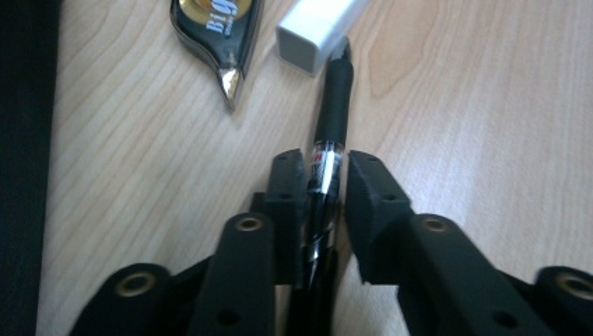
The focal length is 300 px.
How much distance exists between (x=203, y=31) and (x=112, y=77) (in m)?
0.044

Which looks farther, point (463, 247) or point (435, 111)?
point (435, 111)

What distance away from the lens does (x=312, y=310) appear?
0.275 ft

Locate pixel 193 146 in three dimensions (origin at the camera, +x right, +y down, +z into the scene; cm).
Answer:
(-4.0, -0.9, 11.8)

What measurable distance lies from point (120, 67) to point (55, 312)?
0.314 ft

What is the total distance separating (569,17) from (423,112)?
3.97 inches

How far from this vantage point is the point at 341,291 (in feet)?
0.305

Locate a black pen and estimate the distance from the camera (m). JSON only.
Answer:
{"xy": [329, 150], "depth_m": 0.098}

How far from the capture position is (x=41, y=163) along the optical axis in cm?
10.9

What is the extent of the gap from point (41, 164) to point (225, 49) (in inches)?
3.14

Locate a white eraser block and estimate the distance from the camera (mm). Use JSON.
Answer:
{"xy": [315, 27], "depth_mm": 118}

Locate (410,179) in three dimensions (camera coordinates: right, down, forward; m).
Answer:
(0.044, 0.004, 0.117)

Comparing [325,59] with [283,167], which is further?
[325,59]

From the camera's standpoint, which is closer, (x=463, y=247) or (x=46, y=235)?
(x=463, y=247)

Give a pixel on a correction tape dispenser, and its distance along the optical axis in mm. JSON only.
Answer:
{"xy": [216, 35], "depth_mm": 122}

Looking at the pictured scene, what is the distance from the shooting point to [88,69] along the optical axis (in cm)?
13.0

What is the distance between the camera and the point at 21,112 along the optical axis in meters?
0.109

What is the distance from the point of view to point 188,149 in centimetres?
11.7

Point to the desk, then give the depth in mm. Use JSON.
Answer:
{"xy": [474, 105], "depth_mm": 130}

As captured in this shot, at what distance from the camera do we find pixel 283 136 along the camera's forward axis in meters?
0.121

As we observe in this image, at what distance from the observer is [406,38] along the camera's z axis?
14.3cm
